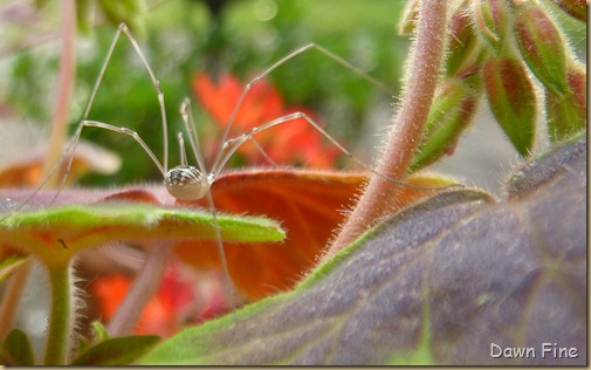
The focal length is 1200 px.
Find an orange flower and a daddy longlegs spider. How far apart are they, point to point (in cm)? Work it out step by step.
Orange flower: pixel (261, 114), depth ≈ 27.7 cm
Daddy longlegs spider: pixel (198, 175), depth ≈ 16.8 cm
Gap in the image plane ≈ 1.6 cm
Depth gap = 27.7 - 16.8 = 10.9 cm
Straight-line distance = sqrt(gap in the image plane^2 + depth gap^2) = sqrt(1.6^2 + 10.9^2) = 11.0 cm
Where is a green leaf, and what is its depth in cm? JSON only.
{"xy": [431, 283], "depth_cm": 11.3}
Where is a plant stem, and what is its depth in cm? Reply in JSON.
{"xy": [59, 316], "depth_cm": 13.8}
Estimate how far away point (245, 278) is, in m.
0.176
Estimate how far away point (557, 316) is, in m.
0.109
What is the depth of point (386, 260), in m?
0.116
